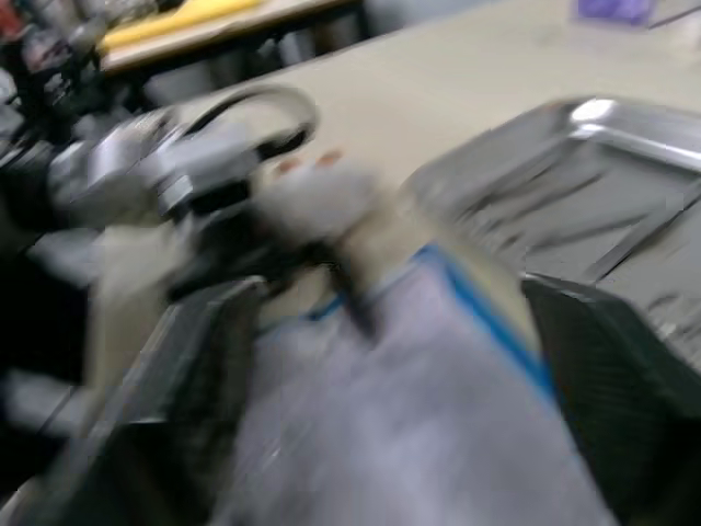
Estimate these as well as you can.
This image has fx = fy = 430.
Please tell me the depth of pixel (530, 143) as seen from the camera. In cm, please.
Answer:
33.9 cm
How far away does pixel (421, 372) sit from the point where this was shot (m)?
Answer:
0.212 m
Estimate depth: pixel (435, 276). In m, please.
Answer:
0.261 m
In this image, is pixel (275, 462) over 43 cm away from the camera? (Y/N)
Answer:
N
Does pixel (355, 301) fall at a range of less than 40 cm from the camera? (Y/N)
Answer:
Y
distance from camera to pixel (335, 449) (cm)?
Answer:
19.1 cm
